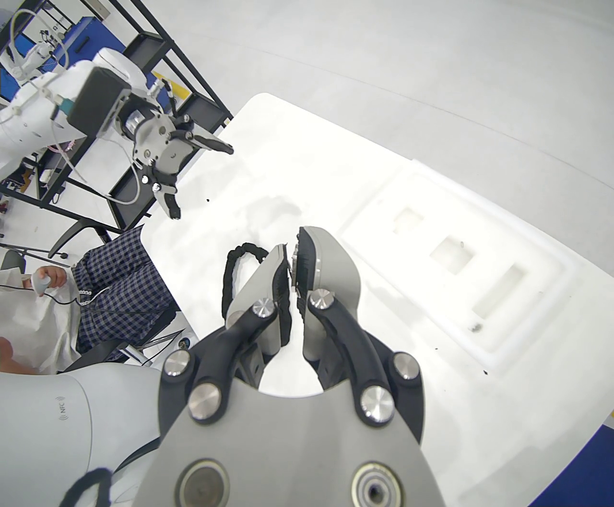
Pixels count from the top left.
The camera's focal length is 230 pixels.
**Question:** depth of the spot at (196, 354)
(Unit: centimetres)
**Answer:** Estimated at 7.6 centimetres.

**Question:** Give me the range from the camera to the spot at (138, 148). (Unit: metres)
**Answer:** About 0.314 metres from the camera.

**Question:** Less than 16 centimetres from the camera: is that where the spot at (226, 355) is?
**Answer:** Yes

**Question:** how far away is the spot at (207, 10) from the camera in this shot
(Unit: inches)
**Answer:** Looks like 99.5 inches.

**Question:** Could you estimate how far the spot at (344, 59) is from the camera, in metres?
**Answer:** Close to 1.492 metres.

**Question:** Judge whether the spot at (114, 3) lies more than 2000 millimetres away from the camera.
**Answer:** No

